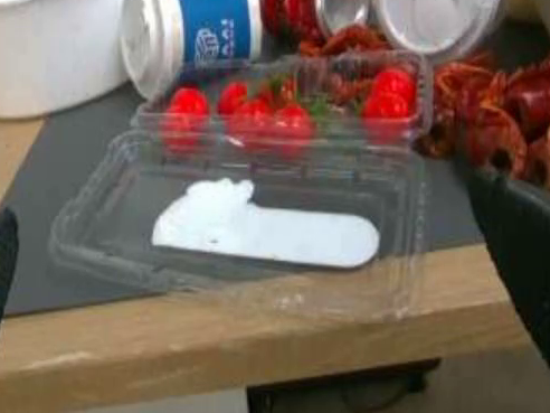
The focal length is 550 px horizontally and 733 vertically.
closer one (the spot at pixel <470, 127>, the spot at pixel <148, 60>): The spot at pixel <470, 127>.
